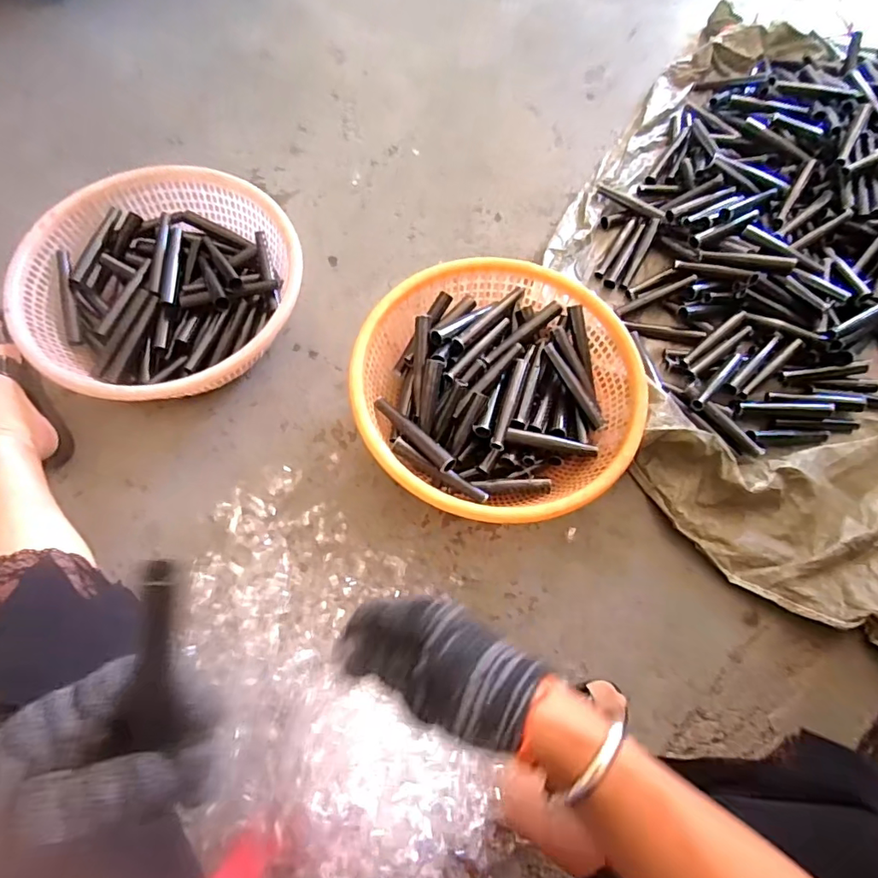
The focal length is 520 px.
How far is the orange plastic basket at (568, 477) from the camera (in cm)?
77.9
